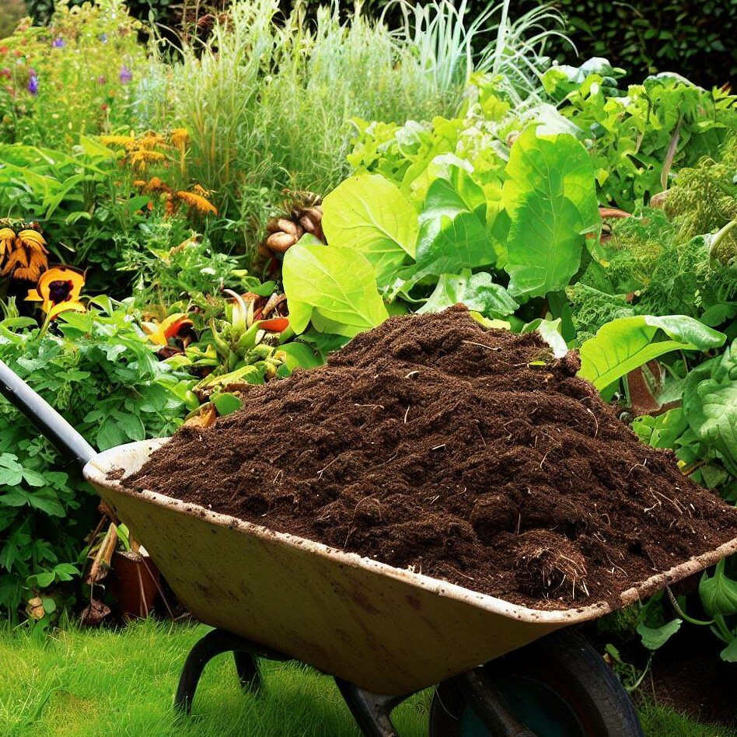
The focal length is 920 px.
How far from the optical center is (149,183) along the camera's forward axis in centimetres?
366

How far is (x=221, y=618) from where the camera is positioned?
1.78 metres

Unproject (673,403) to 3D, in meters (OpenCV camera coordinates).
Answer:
(0.81, 0.09, 2.45)

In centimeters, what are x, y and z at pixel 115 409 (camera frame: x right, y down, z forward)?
(-71, 11, 259)

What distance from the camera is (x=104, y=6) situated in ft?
16.9

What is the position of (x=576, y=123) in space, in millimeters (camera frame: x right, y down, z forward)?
(755, -888, 3350)

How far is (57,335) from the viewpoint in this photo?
10.5 ft

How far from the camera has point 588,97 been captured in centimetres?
361

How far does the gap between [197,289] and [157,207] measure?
514 millimetres

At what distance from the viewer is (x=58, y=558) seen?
260 centimetres

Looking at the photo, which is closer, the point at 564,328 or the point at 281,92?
the point at 564,328

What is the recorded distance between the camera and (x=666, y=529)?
1.51m

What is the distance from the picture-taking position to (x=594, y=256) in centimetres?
244

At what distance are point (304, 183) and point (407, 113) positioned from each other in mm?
1003

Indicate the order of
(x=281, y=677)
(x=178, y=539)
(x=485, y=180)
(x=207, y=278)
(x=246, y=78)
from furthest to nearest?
1. (x=246, y=78)
2. (x=207, y=278)
3. (x=485, y=180)
4. (x=281, y=677)
5. (x=178, y=539)

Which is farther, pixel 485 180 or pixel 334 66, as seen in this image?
pixel 334 66

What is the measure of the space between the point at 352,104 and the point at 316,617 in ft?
11.4

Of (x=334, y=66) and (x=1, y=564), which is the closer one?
(x=1, y=564)

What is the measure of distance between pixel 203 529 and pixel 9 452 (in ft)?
3.89

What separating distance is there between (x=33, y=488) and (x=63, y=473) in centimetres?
9

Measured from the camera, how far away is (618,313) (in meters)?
2.14

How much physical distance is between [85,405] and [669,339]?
157cm

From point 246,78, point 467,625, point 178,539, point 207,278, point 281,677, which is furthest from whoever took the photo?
point 246,78
